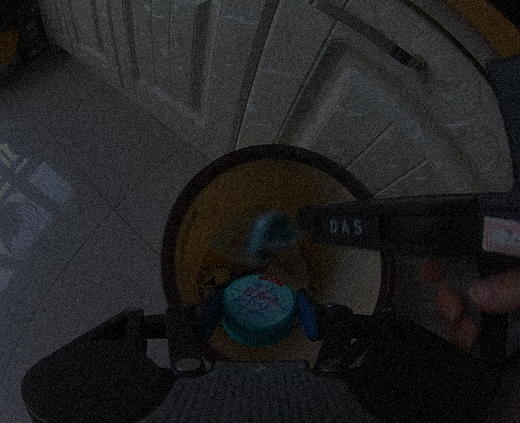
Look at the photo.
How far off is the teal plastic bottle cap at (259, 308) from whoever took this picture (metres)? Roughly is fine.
Roughly 0.13 m.
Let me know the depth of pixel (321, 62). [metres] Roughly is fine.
Roughly 0.18 m.
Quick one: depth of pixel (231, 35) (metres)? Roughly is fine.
Roughly 0.20 m.
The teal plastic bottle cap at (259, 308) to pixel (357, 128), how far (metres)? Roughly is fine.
Roughly 0.20 m.
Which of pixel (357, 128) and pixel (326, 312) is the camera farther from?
Pixel (357, 128).
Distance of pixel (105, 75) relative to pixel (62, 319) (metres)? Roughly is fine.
Roughly 0.61 m.
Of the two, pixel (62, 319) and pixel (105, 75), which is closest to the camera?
Pixel (62, 319).
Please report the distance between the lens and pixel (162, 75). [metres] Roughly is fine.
Roughly 0.33 m.
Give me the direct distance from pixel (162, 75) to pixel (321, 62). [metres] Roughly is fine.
Roughly 0.29 m.
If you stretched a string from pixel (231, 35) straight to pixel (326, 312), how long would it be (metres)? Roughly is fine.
Roughly 0.28 m.
